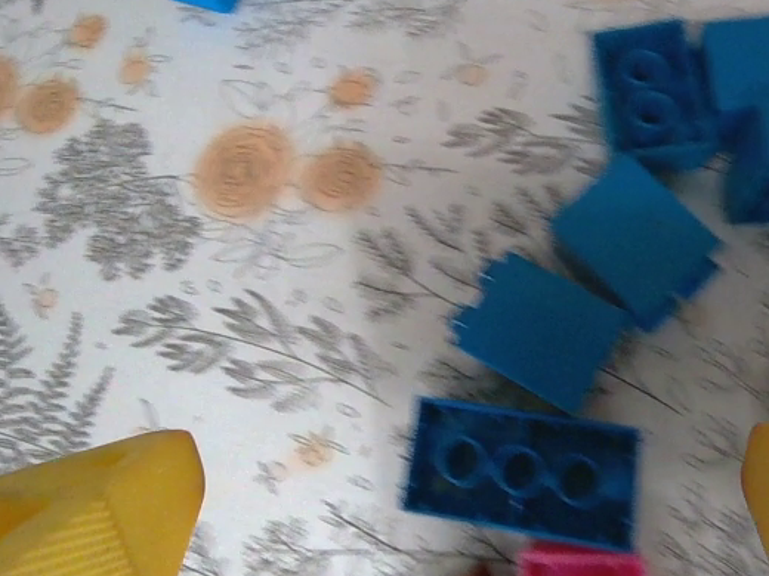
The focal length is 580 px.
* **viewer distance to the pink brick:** 14.8 cm
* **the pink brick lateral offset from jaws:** 2.9 cm right
